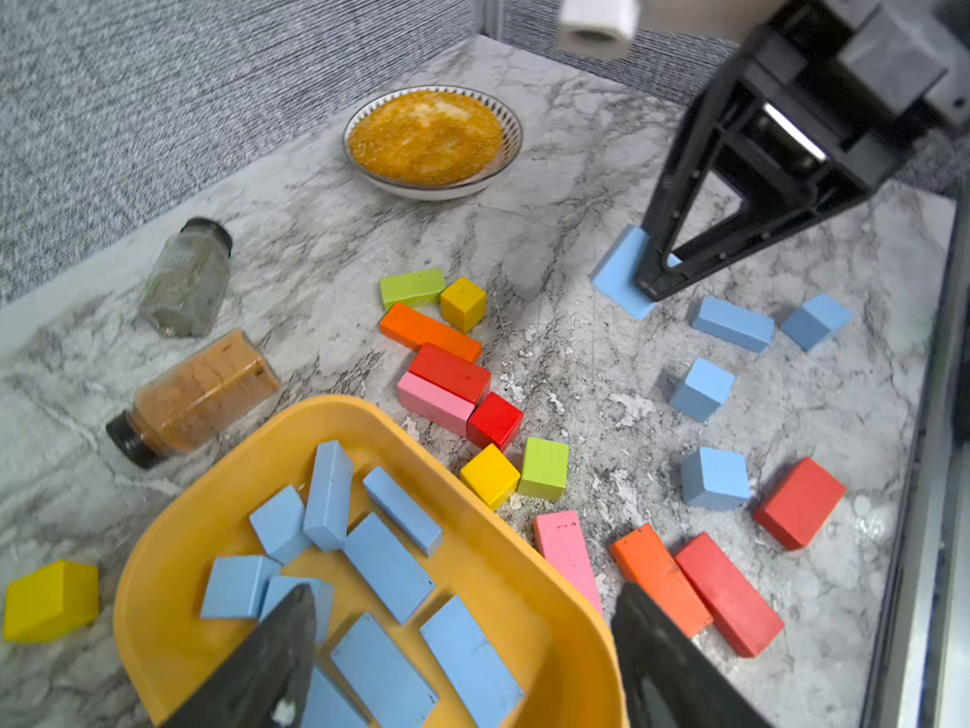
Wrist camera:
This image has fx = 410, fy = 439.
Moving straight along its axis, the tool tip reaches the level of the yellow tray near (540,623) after 9cm.
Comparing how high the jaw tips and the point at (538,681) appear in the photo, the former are higher.
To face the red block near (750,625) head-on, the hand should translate 17cm to the right and 14cm down.
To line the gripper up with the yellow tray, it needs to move 5cm to the right.
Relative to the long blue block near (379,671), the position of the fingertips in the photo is higher.
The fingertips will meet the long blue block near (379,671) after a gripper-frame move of 4cm to the left, 15cm down and 7cm forward.
